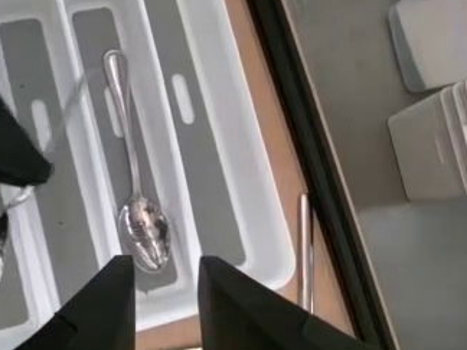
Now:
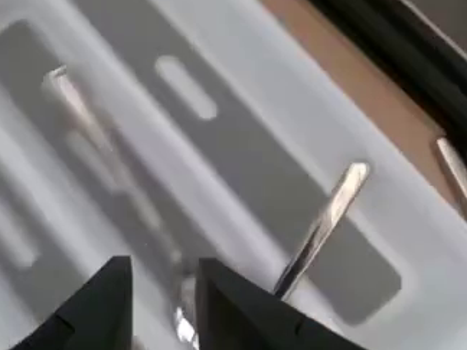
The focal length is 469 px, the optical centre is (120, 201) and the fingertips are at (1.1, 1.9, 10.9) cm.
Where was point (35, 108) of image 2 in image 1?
[90, 65]
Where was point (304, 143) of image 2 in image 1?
[232, 164]
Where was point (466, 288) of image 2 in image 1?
[275, 265]
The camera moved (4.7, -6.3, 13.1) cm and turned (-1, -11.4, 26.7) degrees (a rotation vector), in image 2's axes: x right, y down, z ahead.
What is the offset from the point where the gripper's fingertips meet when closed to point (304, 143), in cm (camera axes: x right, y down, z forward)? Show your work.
Same point in image 1: (232, 164)
Lens distortion: small
Without the rotation = (232, 164) rotated by (1, 11.4, -26.7) degrees = (300, 81)
Shift in y = 81 − 143 = -62 px
Pixels from centre = 81 − 201 = -120 px
Depth = (focal length × move down − pixels from centre × move ahead) ÷ shift = (469 × (-6.3) − (-120) × 13.1) ÷ (-62) = (-2954.7 − (-1572)) ÷ (-62) = -1382.7 ÷ (-62) = 22.3 cm
Right of the camera = (x − centre x) × depth ÷ focal length = (304 − 120) × 22.3 ÷ 469 = 8.7 cm
Down from the camera = (y − centre y) × depth ÷ focal length = (143 − 201) × 22.3 ÷ 469 = -2.8 cm
From the fingertips = (right, down, depth) − fingertips = (8.7, -2.8, 22.3) − (1.1, 1.9, 10.9) = (7.6, -4.7, 11.4) cm
Would closing now pinch that exact spot? no
